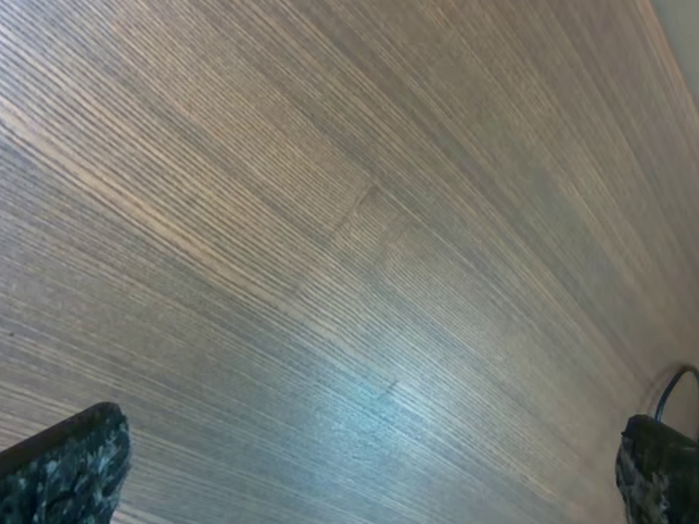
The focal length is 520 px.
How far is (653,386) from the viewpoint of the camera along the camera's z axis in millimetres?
524

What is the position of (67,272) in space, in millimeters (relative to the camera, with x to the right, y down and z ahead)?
(-129, 5, 243)

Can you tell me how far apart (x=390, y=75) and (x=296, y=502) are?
0.271 metres

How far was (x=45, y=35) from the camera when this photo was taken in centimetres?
22.2

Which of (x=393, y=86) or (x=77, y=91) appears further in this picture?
(x=393, y=86)

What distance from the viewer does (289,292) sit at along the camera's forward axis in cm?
30.0

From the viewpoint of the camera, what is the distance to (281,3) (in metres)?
0.265

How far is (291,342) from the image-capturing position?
0.306m

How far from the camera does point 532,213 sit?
384 millimetres

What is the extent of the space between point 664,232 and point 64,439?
1.751 feet

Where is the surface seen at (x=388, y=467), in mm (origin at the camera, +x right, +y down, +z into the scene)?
(28, 145, 363)

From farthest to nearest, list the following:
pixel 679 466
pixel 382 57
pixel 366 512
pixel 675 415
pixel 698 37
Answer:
pixel 675 415
pixel 698 37
pixel 366 512
pixel 382 57
pixel 679 466

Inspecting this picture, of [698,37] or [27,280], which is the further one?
[698,37]

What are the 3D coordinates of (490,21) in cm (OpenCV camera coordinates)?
(9.3, -15.9, 33.1)

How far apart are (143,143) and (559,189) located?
0.300 m

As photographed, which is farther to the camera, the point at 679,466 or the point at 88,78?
the point at 88,78

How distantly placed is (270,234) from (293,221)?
0.015 meters

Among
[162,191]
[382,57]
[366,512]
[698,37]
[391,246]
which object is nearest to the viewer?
[162,191]

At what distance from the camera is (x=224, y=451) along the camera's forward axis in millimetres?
299

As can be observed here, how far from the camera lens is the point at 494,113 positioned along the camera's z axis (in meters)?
0.348

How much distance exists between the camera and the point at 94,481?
0.088 metres

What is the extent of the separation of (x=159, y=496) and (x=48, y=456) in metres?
0.239

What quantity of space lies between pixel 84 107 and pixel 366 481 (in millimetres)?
282
